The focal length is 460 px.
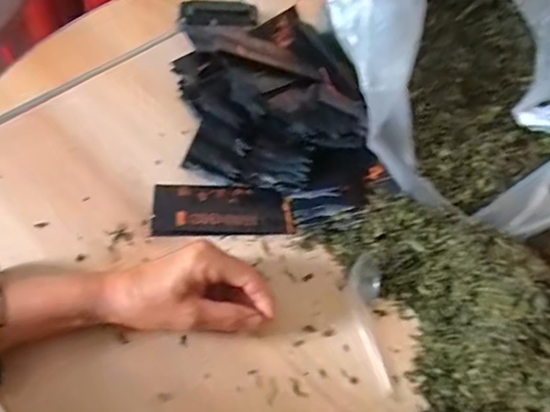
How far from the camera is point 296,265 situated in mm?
421

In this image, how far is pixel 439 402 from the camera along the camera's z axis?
35.4cm

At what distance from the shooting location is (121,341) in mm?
359

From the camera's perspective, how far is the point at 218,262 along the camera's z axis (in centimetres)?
33.7

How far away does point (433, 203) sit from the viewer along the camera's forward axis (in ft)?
1.377

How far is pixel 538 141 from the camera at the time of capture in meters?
0.488

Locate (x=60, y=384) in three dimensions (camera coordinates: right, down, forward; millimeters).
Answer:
(-159, 133, 327)

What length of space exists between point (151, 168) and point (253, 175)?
0.346ft

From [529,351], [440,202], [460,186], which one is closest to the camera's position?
[529,351]

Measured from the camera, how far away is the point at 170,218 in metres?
0.419

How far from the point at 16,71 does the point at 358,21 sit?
40.3cm

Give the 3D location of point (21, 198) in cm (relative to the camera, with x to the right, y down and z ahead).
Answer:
(-24.6, -0.7, 42.5)

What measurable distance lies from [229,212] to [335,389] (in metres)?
0.176

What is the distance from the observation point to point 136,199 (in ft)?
1.410

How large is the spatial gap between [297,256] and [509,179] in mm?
215

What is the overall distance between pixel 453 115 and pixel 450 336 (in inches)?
9.07

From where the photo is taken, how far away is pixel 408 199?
0.425 metres

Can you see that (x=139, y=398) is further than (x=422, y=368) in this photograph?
No

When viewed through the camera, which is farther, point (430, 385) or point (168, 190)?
point (168, 190)

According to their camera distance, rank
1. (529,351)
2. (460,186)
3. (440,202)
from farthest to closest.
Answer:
(460,186), (440,202), (529,351)

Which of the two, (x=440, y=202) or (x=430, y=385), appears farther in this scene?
(x=440, y=202)

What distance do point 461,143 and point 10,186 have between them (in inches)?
17.52

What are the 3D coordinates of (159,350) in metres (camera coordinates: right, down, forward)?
(-0.092, 0.115, 0.358)
